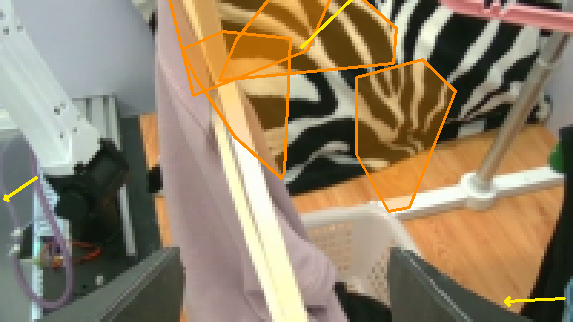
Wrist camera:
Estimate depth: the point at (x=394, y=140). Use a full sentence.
The point at (x=394, y=140) appears at a camera distance of 84.2 centimeters.
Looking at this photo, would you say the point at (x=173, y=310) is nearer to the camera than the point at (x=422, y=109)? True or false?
true
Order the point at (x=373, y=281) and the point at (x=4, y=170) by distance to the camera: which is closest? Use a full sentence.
Checking the point at (x=373, y=281) against the point at (x=4, y=170), the one with less depth is the point at (x=373, y=281).
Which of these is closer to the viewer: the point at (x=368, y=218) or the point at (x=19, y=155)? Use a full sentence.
Looking at the point at (x=368, y=218) and the point at (x=19, y=155), what sits nearer the lens is the point at (x=368, y=218).
